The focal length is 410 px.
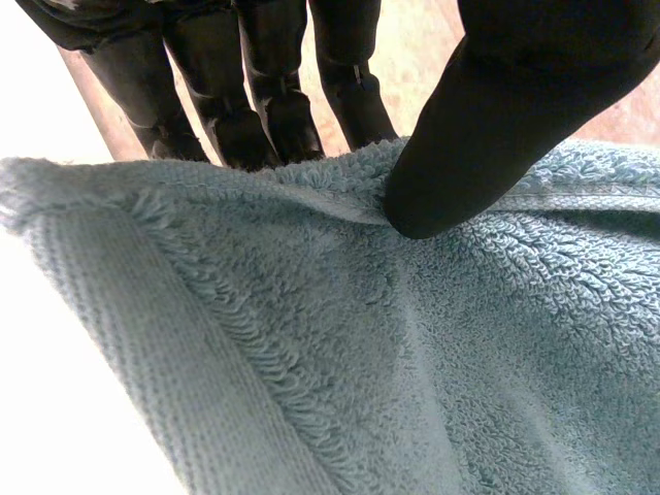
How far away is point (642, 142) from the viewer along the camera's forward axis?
0.614 m

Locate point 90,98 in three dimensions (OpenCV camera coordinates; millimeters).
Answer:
(-375, -238, 625)

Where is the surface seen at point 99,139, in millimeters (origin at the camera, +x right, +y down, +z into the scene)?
(-355, -171, 616)

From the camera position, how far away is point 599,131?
2.016 ft

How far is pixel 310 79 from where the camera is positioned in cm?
62.0

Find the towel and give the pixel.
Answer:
(413, 350)

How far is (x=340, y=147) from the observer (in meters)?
0.627

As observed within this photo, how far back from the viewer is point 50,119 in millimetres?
544

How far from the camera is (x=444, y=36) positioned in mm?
615

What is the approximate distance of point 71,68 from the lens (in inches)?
24.48

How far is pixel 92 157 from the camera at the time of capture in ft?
1.902
